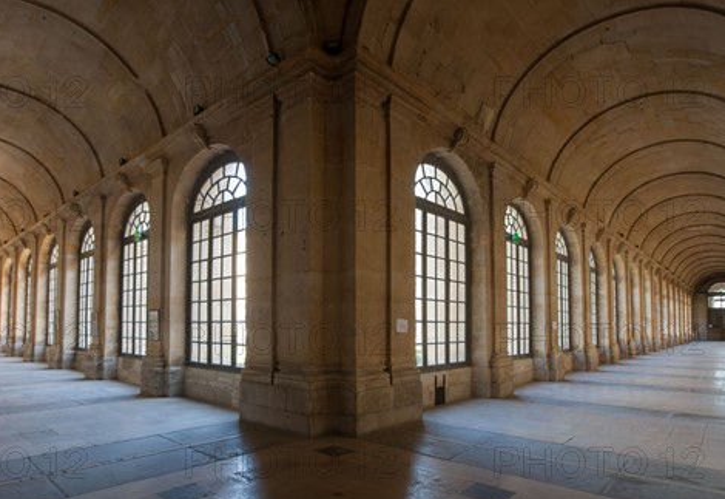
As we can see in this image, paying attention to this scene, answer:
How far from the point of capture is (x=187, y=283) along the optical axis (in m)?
11.8

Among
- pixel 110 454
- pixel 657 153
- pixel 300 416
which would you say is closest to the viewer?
pixel 110 454

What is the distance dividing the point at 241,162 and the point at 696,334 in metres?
60.3

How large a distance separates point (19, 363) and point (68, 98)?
1191 centimetres

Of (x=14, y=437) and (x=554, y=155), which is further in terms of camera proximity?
(x=554, y=155)

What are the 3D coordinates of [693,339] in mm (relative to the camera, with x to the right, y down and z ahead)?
(33941, 9272, 54099)

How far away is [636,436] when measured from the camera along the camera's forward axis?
797cm

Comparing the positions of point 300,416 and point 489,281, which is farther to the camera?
point 489,281

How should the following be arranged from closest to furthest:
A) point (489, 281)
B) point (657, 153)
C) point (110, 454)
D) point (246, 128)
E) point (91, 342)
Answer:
point (110, 454) < point (246, 128) < point (489, 281) < point (91, 342) < point (657, 153)

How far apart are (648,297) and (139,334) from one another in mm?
29588

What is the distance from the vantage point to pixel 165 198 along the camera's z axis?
39.4 ft

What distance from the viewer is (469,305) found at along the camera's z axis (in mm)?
12299

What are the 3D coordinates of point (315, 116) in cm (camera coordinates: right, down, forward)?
(-79, -220, 853)

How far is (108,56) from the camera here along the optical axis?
11784 millimetres

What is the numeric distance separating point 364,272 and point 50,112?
40.0 ft

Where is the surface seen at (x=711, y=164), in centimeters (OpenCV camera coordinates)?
(1305, -315, 1998)

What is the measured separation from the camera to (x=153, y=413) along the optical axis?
30.3ft

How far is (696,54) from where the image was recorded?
40.6 ft

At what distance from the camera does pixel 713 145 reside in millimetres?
17950

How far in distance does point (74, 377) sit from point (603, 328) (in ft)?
65.8

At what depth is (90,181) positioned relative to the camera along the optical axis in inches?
633

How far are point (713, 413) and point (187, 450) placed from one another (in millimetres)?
9749

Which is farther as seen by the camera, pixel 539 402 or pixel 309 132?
pixel 539 402
